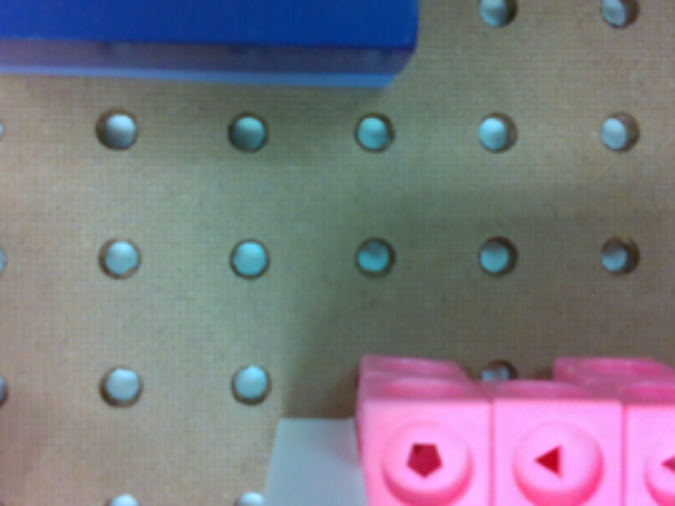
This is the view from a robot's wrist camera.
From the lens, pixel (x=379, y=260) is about 15.9 centimeters away.
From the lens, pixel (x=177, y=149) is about 15.3 centimeters away.
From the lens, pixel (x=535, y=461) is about 12.3 centimeters away.
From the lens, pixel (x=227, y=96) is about 15.4 centimeters away.
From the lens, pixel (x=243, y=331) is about 15.6 centimeters away.
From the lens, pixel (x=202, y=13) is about 12.4 centimeters away.
